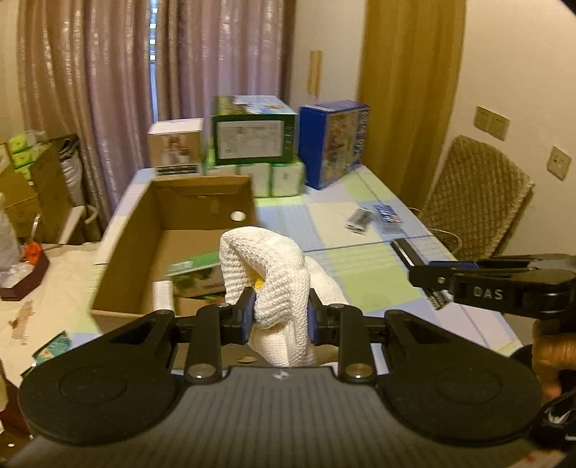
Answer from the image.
Query: I'd like to know the distance between the open box seen at 202,189 and the surface at 105,174. Report lengths in centimeters. Return JSON.
Result: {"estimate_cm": 140.7}
Query: Between the white cloth seen at 268,274 and the surface at 278,71, what's closest to the camera? Return JSON.
Result: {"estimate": "white cloth seen at 268,274"}
Query: what is distance of the open box seen at 202,189 to the camera
Report lengths in centimeters. Return JSON.
Result: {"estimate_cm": 52.4}
Query: Please give distance of the white cloth seen at 268,274 from the surface at 295,214. Report lengths in centimeters. Return JSON.
Result: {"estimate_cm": 52.1}
Query: Let me know the depth of the surface at 228,239. Report lengths in centimeters. Return JSON.
Result: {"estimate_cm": 16.3}
Query: between the surface at 157,354 and the surface at 147,112 which is further from camera
Return JSON.
Result: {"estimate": "surface at 147,112"}
